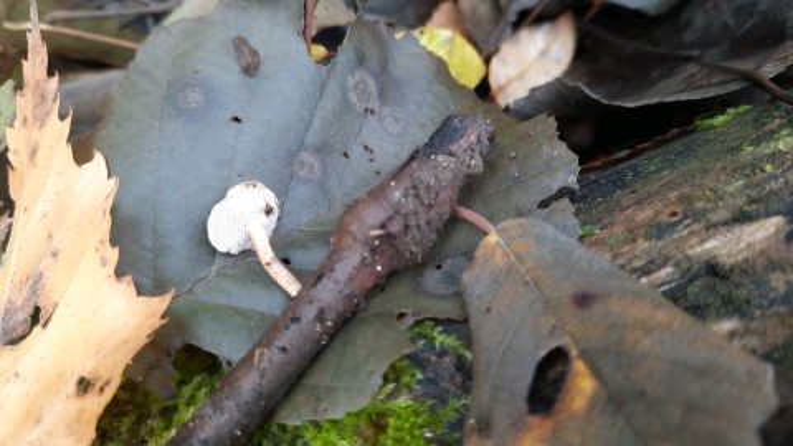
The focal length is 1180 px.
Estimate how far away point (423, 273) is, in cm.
14.0
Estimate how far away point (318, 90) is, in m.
0.16
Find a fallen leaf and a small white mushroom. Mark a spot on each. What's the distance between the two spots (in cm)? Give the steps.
Fallen leaf: at (532, 58), depth ≈ 20.8 cm
Small white mushroom: at (250, 228), depth ≈ 14.6 cm
Offset across the image ≈ 5.1 cm
Depth offset = 20.8 - 14.6 = 6.2 cm
Total distance = √(offset across the image² + depth offset²) = √(5.1² + 6.2²) = 8.0 cm
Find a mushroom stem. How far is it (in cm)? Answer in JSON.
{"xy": [271, 258], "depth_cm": 14.6}
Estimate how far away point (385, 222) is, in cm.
13.6
